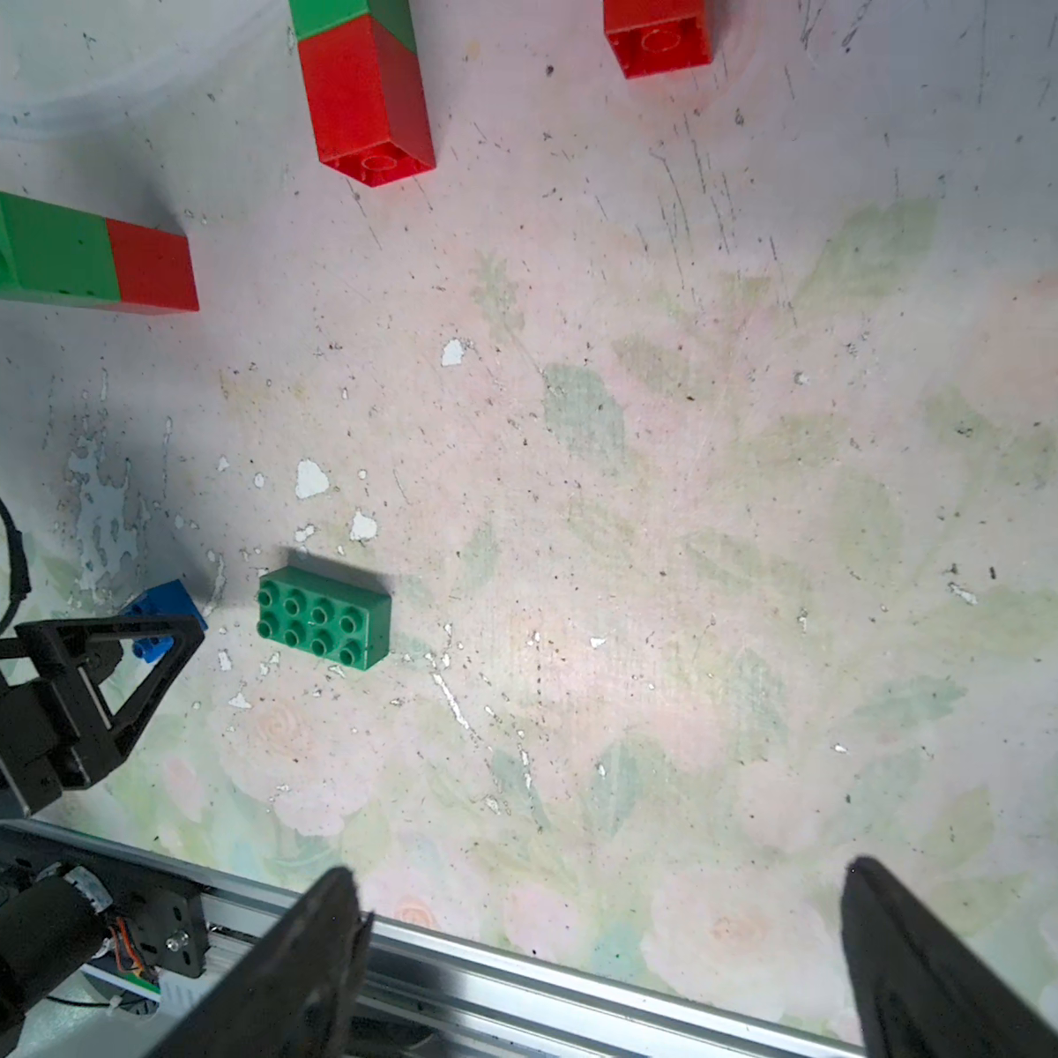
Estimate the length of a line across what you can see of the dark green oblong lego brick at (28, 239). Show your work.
Real size ≈ 3.7 cm
Opposite edges: (23, 300), (32, 199)
Size in pixels = sqrt((32 - 23)^2 + (300 - 199)^2) = 101 px
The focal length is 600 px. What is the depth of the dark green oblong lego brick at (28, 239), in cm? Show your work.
Distance from the camera = focal length * real size / size in pixels = 600 * 3.7 / 101 = 22.0 cm
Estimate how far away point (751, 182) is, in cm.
21.9
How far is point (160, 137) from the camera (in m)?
0.28
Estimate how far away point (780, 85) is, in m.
0.21
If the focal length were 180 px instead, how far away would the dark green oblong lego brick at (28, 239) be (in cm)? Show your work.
Distance from the camera = focal length * real size / size in pixels = 180 * 3.7 / 101 = 6.6 cm
